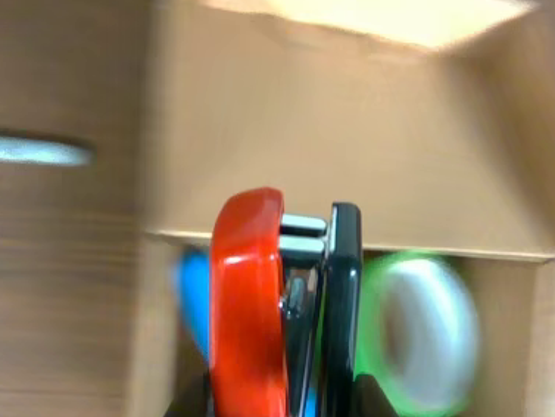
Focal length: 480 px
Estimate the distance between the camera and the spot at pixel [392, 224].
Around 215 mm
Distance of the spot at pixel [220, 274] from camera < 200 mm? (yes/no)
Yes
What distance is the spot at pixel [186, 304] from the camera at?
Around 276 mm
